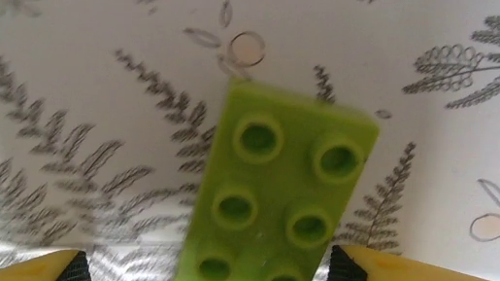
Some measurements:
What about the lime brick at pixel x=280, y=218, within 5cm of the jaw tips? Yes
